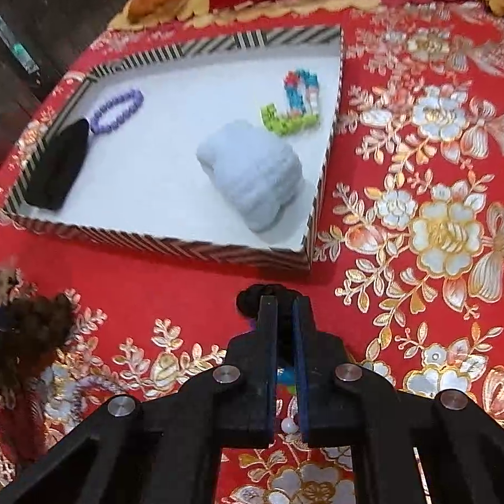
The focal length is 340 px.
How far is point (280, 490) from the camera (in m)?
0.145
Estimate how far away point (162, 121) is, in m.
0.317
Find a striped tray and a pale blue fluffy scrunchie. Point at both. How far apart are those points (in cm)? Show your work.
Striped tray: at (164, 241), depth ≈ 20.3 cm
Pale blue fluffy scrunchie: at (255, 175), depth ≈ 19.7 cm
Gap in the image plane ≈ 7.0 cm
Depth gap = 20.3 − 19.7 = 0.6 cm
Total distance = √(gap in the image plane² + depth gap²) = √(7.0² + 0.6²) = 7.0 cm
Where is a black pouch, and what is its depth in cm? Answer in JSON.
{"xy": [59, 173], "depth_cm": 29.2}
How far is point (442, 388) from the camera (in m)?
0.152
